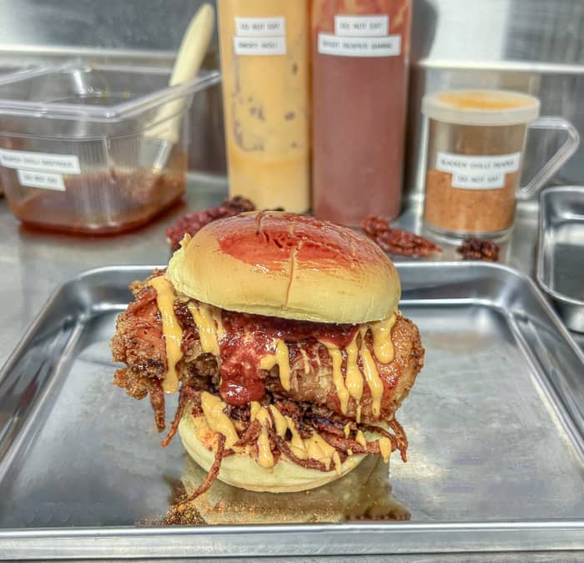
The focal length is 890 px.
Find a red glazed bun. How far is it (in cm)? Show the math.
Pixel: (286, 269)
Opposite edges: (173, 256), (400, 284)
Apparent size = sqrt((400 - 173)^2 + (284 - 256)^2) = 229 px
Actual size ≈ 10.3 cm
Depth = focal length * actual size / apparent size = 890 * 10.3 / 229 = 40.0 cm
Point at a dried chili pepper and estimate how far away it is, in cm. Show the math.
Pixel: (205, 218)
Opposite edges: (166, 236), (248, 199)
Apparent size = sqrt((248 - 166)^2 + (236 - 199)^2) = 90 px
Actual size ≈ 5.8 cm
Depth = focal length * actual size / apparent size = 890 * 5.8 / 90 = 57.4 cm
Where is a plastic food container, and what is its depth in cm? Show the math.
Pixel: (482, 158)
Opposite edges: (447, 235), (514, 92)
Apparent size = sqrt((514 - 447)^2 + (235 - 92)^2) = 158 px
Actual size ≈ 10.2 cm
Depth = focal length * actual size / apparent size = 890 * 10.2 / 158 = 57.5 cm
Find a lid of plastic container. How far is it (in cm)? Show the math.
Pixel: (480, 107)
Opposite edges: (422, 105), (539, 108)
Apparent size = sqrt((539 - 422)^2 + (108 - 105)^2) = 117 px
Actual size ≈ 7.4 cm
Depth = focal length * actual size / apparent size = 890 * 7.4 / 117 = 56.3 cm
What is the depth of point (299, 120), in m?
0.598
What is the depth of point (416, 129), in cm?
65.3
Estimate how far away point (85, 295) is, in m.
0.543
